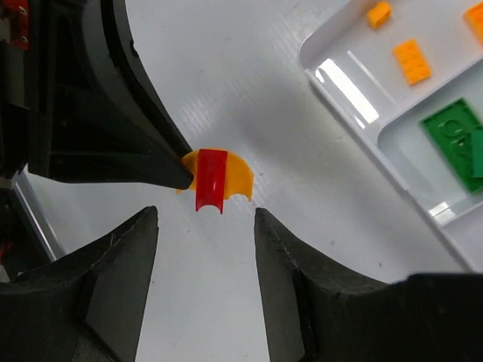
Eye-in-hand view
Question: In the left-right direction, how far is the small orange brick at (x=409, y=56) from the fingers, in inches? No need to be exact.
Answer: right by 6 in

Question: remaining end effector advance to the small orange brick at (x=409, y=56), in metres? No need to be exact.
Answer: 0.16 m

